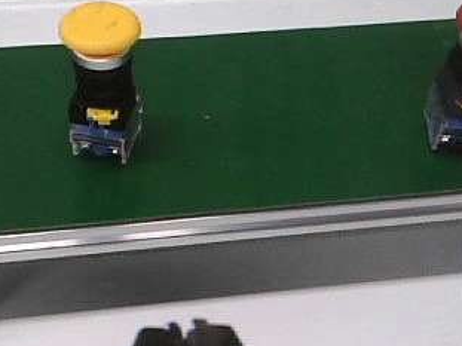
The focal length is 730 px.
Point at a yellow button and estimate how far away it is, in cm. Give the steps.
Location: (101, 28)
Endpoints: (60, 28), (140, 28)
Size in the image = 140 - 60 = 80 px
True size ~ 3.6 cm
Distance = focal length * true size / size in the image = 730 * 3.6 / 80 = 32.9 cm
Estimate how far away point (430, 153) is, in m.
0.381
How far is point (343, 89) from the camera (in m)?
0.417
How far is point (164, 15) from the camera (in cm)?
58.5
